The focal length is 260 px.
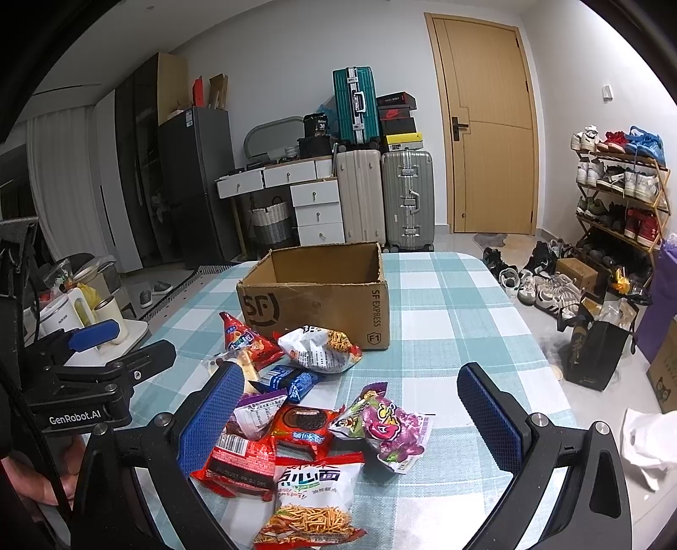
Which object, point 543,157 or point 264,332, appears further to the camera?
point 543,157

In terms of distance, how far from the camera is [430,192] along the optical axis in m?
1.62

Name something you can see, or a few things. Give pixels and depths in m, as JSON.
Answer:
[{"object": "purple packet", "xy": [389, 427], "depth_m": 0.191}, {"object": "noodle packet", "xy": [313, 504], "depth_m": 0.136}]

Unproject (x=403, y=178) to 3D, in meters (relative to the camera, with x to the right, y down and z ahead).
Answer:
(0.354, -0.764, 1.594)

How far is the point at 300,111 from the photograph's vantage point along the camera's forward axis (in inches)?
71.89

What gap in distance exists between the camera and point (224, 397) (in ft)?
0.28

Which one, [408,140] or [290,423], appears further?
[408,140]

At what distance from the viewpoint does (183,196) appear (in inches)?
70.77

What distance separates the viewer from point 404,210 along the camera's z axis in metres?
1.70

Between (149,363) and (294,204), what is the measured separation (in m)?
1.82

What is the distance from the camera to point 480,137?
176.7 cm

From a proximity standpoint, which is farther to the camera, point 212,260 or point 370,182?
point 212,260

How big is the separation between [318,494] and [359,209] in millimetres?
1767

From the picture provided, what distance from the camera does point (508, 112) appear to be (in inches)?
62.39

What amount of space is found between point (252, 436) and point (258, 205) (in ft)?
7.44

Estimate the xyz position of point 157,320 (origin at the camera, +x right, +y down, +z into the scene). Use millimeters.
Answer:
(-1282, 180, 1364)

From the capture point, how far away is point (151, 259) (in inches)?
89.19

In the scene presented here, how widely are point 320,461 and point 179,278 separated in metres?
2.36
